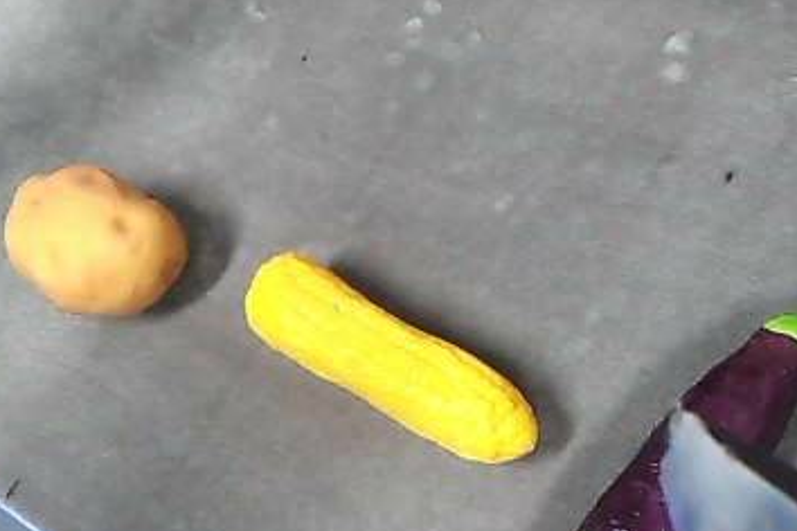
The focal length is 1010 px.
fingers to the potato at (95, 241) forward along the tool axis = 29cm
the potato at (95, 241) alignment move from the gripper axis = 9cm left, 9cm down
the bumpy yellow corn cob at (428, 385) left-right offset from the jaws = 4cm right
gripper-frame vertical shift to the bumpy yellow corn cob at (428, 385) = 11cm down
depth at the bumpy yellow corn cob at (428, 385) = 36cm
